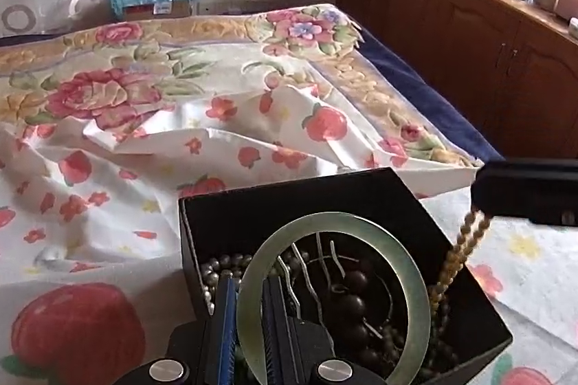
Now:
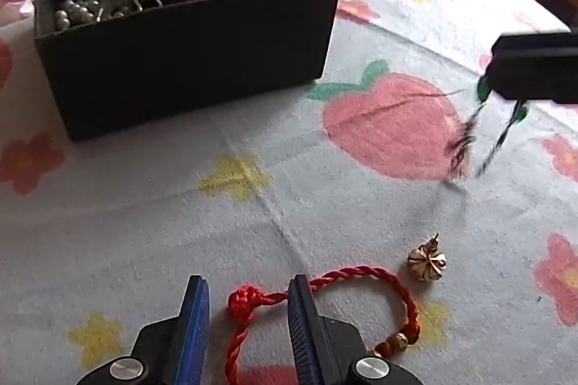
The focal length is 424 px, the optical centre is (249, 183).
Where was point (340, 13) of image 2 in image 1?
hidden
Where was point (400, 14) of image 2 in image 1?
[517, 279]
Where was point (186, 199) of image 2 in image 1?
out of view
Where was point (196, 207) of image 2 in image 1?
out of view
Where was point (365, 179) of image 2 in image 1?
out of view
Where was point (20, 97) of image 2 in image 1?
out of view
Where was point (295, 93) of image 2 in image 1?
out of view
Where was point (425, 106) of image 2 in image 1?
out of view
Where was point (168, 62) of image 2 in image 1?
out of view
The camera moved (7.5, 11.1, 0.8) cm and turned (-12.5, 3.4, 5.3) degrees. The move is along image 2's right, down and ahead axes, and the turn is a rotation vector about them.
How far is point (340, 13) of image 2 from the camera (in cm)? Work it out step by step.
Match in image 1: hidden, so can't triangulate
Depth by eye ≈ 25.5 cm
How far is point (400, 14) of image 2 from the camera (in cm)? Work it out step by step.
Match in image 1: (517, 279)
Lens distortion: too large to triangulate
Depth by eye ≈ 26.2 cm
